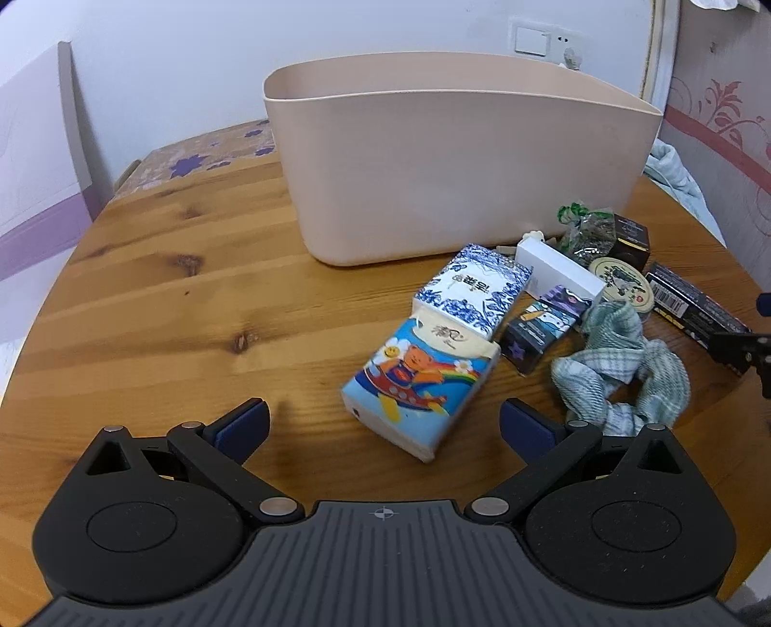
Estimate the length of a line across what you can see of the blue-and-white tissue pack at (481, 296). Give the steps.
Actual size ≈ 4.5 cm
Edge pixels: (437, 274), (509, 310)
Size in pixels = sqrt((509 - 437)^2 + (310 - 274)^2) = 80 px
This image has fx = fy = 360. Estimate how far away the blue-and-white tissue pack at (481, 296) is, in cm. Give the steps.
Distance = focal length * actual size / size in pixels = 360 * 4.5 / 80 = 20.2 cm
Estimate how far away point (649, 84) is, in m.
0.54
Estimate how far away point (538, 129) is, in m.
0.17
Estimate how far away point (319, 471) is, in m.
0.15
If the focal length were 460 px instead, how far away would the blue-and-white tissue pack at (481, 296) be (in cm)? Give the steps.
Distance = focal length * actual size / size in pixels = 460 * 4.5 / 80 = 25.9 cm
